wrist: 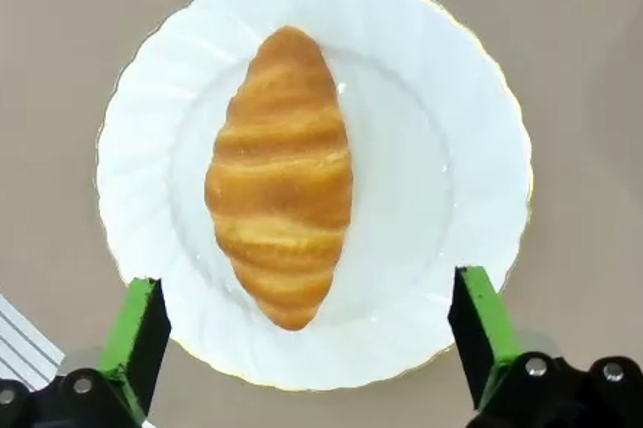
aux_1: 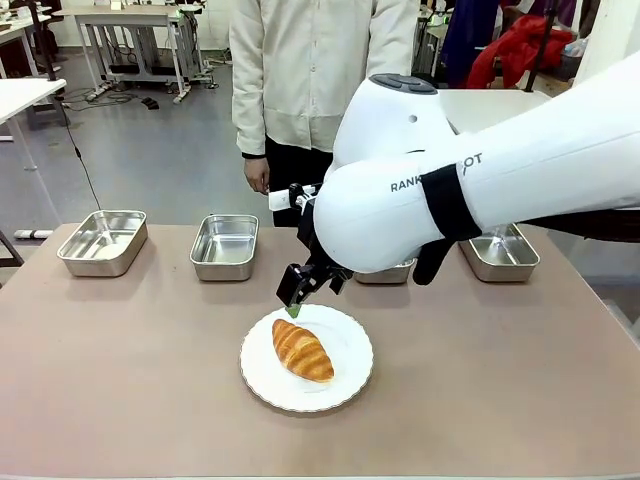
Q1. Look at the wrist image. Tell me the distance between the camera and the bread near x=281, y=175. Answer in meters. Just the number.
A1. 0.219

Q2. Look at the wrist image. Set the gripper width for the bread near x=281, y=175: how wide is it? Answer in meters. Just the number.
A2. 0.066

